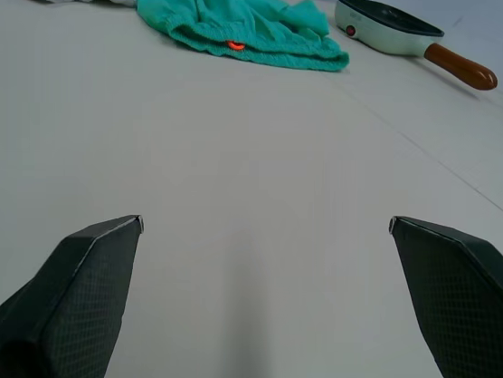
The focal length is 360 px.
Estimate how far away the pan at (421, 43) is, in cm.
59.6
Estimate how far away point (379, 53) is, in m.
0.591
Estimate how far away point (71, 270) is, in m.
0.063
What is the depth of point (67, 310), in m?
0.059
